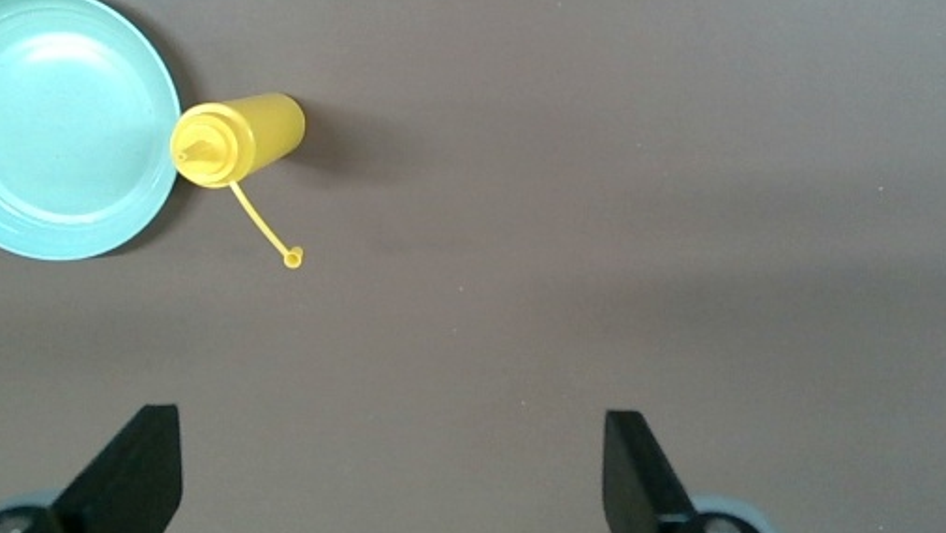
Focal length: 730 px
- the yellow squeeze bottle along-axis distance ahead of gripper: 24 cm
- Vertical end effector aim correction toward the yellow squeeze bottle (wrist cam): Up
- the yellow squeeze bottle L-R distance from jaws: Left: 11 cm
